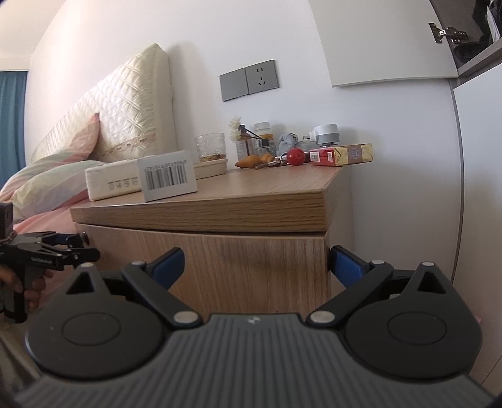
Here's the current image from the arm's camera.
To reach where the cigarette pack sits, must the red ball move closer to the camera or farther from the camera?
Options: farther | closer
closer
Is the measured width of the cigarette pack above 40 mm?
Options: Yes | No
No
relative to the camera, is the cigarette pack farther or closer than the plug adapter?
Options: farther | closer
closer
